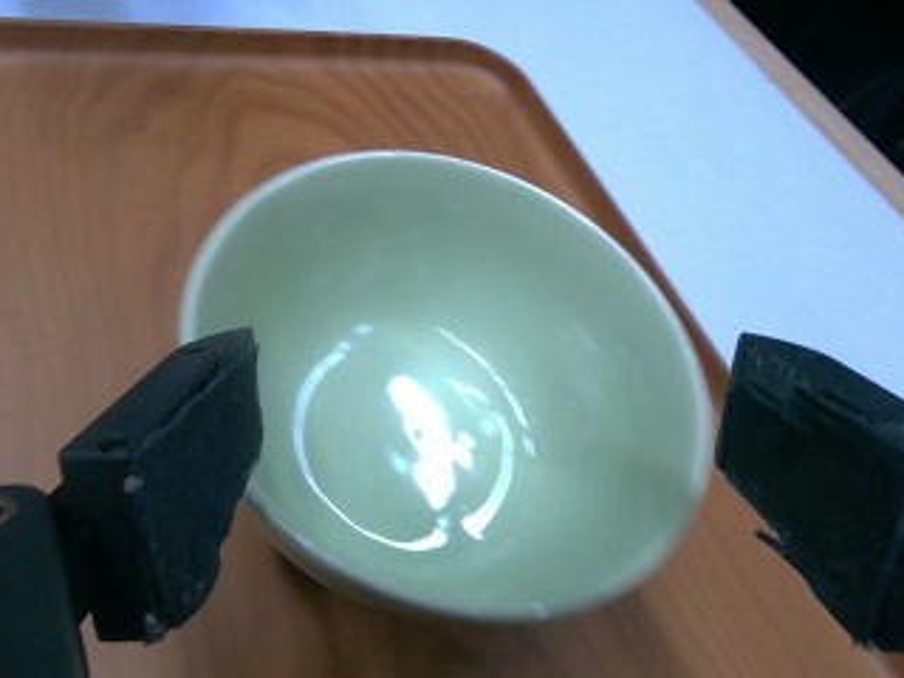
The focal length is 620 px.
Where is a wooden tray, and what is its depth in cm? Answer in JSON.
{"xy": [74, 139], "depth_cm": 22.4}
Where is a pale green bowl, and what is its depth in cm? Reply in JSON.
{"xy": [476, 484], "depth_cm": 17.7}
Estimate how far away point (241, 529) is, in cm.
16.5
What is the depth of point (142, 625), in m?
0.067
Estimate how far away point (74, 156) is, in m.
0.221
